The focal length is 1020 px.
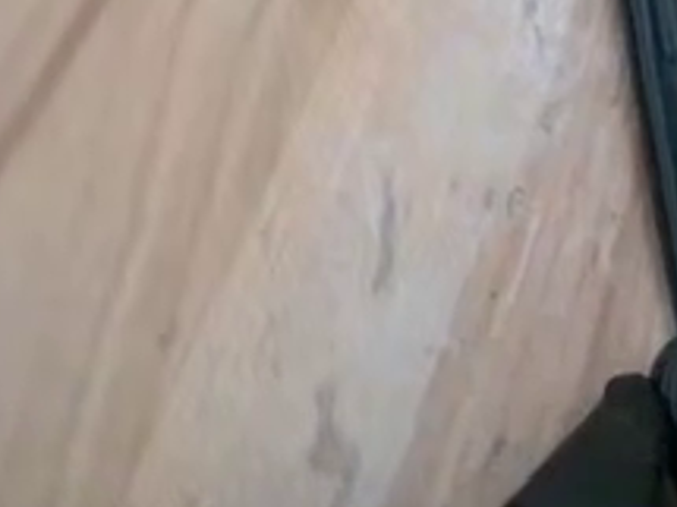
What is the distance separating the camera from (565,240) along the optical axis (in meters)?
0.110

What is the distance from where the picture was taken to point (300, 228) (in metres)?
0.105

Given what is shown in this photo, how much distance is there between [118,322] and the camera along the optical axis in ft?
0.329

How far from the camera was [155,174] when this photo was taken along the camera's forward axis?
105 mm

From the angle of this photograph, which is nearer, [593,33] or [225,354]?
[225,354]

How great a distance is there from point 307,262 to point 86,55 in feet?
0.098

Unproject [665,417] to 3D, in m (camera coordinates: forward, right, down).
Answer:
(0.097, 0.032, 0.016)

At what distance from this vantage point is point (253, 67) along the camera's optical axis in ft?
0.364

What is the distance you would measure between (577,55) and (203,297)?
0.169 feet

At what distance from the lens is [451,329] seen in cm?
10.4

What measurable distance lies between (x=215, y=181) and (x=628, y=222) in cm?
4.4

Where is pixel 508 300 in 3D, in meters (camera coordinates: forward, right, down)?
(0.106, 0.018, 0.005)

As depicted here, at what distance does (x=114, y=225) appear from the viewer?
10.3 centimetres

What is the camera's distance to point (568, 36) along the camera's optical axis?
11.9cm

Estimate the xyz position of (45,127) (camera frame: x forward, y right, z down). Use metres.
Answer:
(0.106, -0.026, -0.012)

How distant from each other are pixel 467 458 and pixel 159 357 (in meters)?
0.030

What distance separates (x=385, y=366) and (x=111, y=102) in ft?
0.121

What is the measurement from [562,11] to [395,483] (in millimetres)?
59

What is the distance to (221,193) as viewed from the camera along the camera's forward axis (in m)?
0.106
